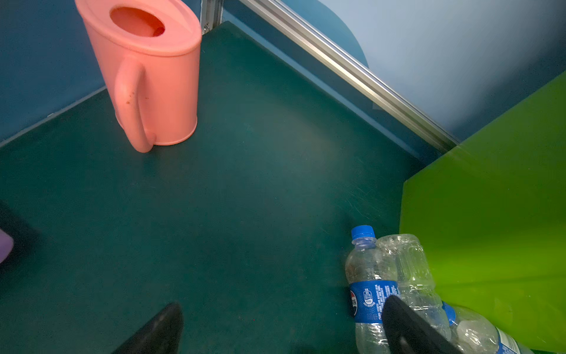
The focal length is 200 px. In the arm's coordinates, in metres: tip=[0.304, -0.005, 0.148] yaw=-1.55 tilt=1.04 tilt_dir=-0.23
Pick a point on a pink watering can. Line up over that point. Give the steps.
Pink watering can: pixel (152, 95)
Spot straight below the gripper: (224, 310)
Gap right in the picture ~ -0.105 m
Gap up in the picture ~ 0.169 m
Picture right, in the arm's axes = (cos(yaw), sin(yaw)) = (cos(-1.55), sin(-1.55)) = (0.021, -1.000)
Picture up, in the arm's axes = (-sin(yaw), cos(yaw)) = (1.000, 0.021)
Move = gap right * picture right + gap up * picture up = -0.105 * (0.021, -1.000) + 0.169 * (1.000, 0.021) = (0.167, 0.109) m
Target = tip + move = (0.304, -0.005) + (0.167, 0.109) = (0.471, 0.104) m
Distance to move = sqrt(0.167**2 + 0.109**2) = 0.199 m
Lined up to begin with (within 0.02 m)? 0.199 >= 0.02, so no
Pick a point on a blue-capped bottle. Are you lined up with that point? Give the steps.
Blue-capped bottle: pixel (370, 268)
Spot straight below the gripper: (224, 310)
Gap right in the picture ~ 0.164 m
Gap up in the picture ~ 0.041 m
Picture right, in the arm's axes = (cos(yaw), sin(yaw)) = (cos(-1.55), sin(-1.55)) = (0.021, -1.000)
Picture up, in the arm's axes = (-sin(yaw), cos(yaw)) = (1.000, 0.021)
Move = gap right * picture right + gap up * picture up = 0.164 * (0.021, -1.000) + 0.041 * (1.000, 0.021) = (0.044, -0.163) m
Target = tip + move = (0.304, -0.005) + (0.044, -0.163) = (0.348, -0.168) m
Distance to move = sqrt(0.044**2 + (-0.163)**2) = 0.169 m
Lined up (within 0.02 m)? 0.169 >= 0.02, so no
